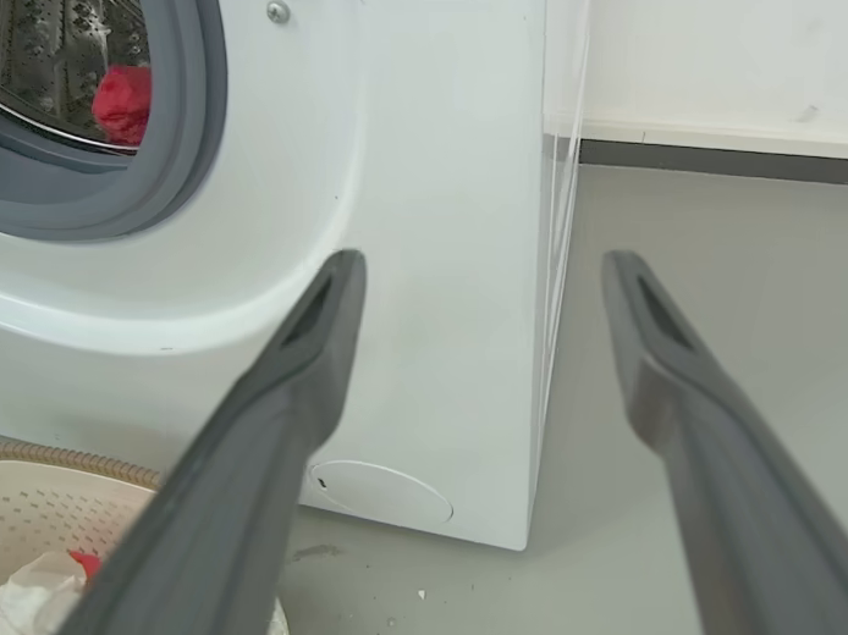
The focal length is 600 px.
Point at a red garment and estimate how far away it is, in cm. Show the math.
Position in the image: (122, 98)
Opposite edges: (119, 143), (123, 66)
Size in the image = sqrt((123 - 119)**2 + (143 - 66)**2) = 77 px
Physical size ~ 5.4 cm
Distance = focal length * physical size / size in the image = 600 * 5.4 / 77 = 42.1 cm
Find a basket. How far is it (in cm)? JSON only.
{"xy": [15, 501], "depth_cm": 45.7}
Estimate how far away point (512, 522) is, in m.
0.450
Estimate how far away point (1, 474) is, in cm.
44.0
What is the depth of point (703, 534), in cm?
6.9
